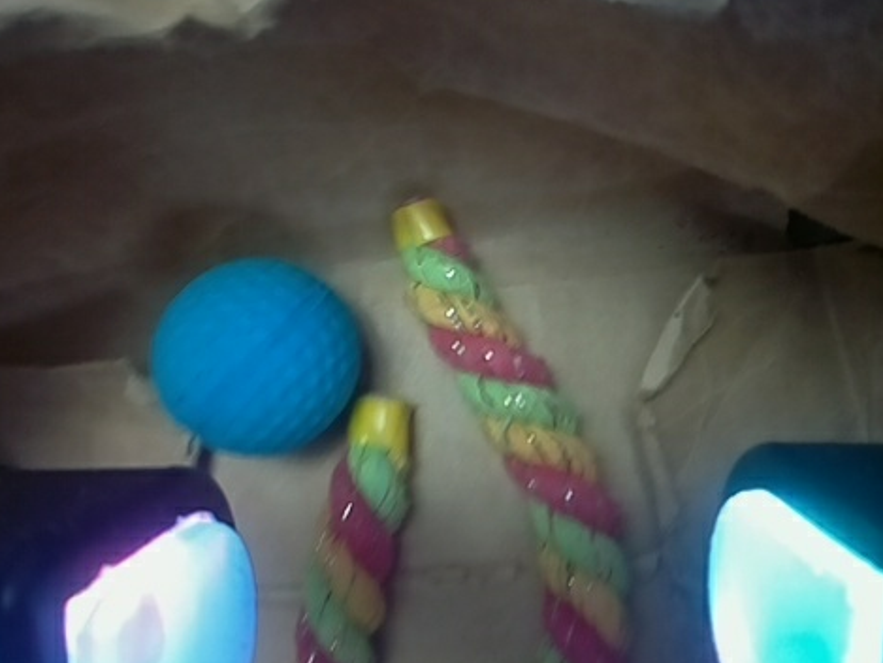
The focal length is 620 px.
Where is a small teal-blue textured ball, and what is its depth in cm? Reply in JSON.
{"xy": [256, 355], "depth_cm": 11.1}
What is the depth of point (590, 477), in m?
0.124
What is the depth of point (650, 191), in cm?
14.5
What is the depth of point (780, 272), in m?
0.139
